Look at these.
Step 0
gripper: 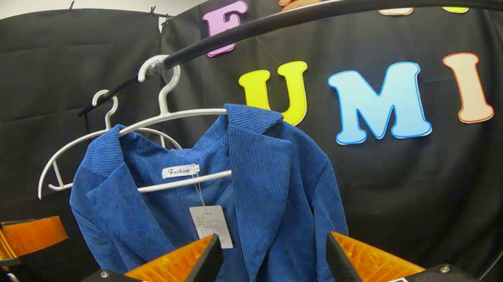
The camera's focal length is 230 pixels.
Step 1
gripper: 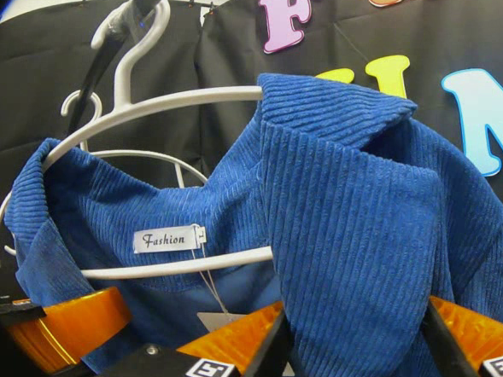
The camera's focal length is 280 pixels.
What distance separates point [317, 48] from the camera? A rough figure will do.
The distance between the camera and point [317, 48] comes out to 83cm.

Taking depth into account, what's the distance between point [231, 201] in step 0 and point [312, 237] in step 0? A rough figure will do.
The estimated distance from point [312, 237] in step 0 to point [231, 201] in step 0 is 16cm.

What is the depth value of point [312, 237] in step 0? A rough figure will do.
Point [312, 237] in step 0 has a depth from the camera of 33cm.

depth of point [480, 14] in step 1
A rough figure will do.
Looking through the camera, point [480, 14] in step 1 is about 41cm away.

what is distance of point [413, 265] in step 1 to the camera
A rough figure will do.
Point [413, 265] in step 1 appears at a camera distance of 10cm.

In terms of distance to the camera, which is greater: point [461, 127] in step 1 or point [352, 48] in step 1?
Given point [461, 127] in step 1 and point [352, 48] in step 1, the farther one from the lens is point [352, 48] in step 1.

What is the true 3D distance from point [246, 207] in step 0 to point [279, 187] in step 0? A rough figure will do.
The actual distance between point [246, 207] in step 0 and point [279, 187] in step 0 is close to 6cm.

